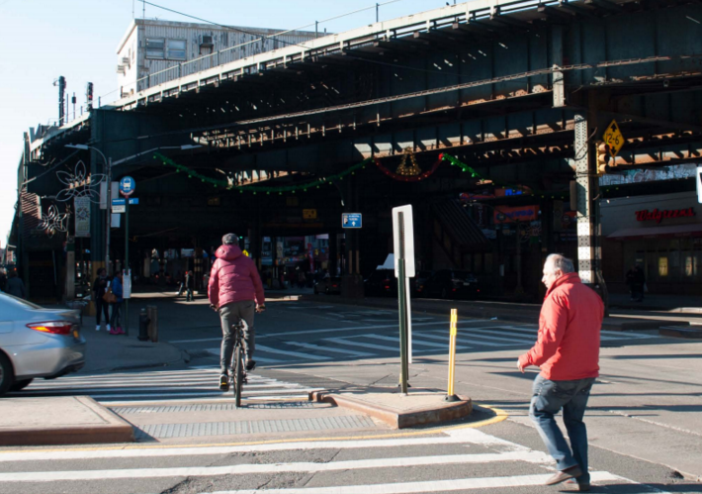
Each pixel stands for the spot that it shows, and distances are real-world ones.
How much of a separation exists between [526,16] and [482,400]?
17.1 metres

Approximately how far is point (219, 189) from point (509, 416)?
128 ft

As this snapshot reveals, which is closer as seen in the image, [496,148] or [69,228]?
[496,148]

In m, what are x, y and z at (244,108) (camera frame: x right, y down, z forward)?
(-4.90, -6.38, 34.25)

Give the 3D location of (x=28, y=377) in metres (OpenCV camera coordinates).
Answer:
(-4.30, 1.74, 9.90)

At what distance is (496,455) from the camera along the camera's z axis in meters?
6.55

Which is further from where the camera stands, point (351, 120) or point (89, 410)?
point (351, 120)

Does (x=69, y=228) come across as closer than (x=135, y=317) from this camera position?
No

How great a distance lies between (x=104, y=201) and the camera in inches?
1071

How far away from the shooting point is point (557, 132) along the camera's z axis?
90.9 feet

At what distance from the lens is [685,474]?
19.9 ft

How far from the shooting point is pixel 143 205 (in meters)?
45.4

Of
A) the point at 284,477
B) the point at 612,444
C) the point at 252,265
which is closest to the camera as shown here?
the point at 284,477

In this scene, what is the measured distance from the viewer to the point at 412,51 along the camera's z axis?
1088 inches

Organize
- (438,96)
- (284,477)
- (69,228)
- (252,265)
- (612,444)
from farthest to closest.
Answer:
(69,228), (438,96), (252,265), (612,444), (284,477)

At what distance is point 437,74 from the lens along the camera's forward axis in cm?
2756

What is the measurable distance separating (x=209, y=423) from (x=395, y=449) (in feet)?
7.47

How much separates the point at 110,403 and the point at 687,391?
8034 millimetres

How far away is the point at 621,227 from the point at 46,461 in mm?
43913

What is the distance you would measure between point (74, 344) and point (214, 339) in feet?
37.5

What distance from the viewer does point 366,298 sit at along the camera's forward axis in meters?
38.7

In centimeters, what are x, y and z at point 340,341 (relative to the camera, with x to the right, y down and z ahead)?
(-28, 250, 1980)

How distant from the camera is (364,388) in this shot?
10.5m
